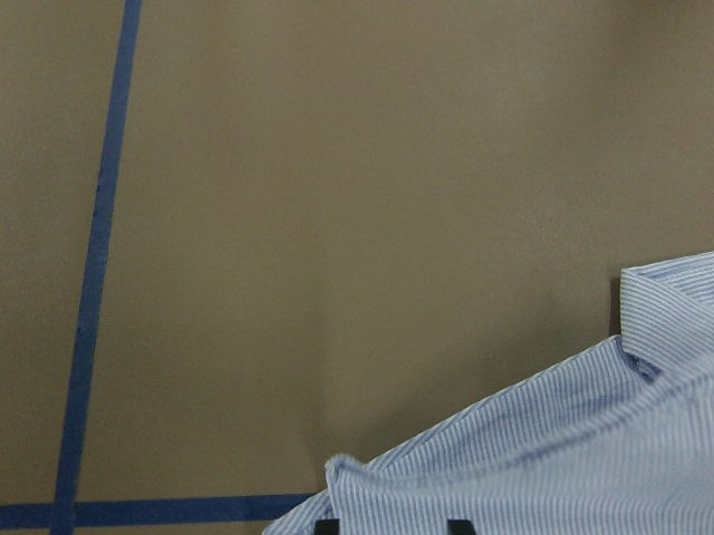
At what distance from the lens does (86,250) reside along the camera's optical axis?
0.253 metres

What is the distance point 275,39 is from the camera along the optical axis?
300 millimetres

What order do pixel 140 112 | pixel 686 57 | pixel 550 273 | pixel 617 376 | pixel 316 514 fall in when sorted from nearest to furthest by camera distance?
pixel 316 514 → pixel 617 376 → pixel 550 273 → pixel 140 112 → pixel 686 57

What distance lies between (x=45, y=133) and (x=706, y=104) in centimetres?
36.6

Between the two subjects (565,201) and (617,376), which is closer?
(617,376)

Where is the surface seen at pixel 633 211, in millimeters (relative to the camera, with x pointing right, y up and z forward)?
(144, 31, 270)

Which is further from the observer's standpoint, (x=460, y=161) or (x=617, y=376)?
(x=460, y=161)

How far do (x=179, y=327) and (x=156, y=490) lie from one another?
0.071 metres

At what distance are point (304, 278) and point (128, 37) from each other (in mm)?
180

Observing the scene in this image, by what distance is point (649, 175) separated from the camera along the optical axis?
0.278 meters

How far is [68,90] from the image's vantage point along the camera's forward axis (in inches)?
11.19

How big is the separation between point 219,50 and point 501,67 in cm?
16.2

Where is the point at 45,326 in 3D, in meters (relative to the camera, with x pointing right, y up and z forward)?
(-0.145, -0.026, 0.240)

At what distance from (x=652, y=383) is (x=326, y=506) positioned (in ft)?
0.502

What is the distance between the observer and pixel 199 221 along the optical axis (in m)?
0.259

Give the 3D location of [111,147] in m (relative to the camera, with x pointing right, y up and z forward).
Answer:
(-0.129, 0.065, 0.272)

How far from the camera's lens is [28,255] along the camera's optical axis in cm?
25.1

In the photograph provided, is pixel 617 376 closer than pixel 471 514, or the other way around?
pixel 471 514

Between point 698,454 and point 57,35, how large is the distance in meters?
0.388

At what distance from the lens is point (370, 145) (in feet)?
0.909

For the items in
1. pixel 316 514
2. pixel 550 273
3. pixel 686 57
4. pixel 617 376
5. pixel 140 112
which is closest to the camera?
pixel 316 514

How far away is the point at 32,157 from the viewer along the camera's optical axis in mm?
269

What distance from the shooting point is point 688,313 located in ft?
0.798
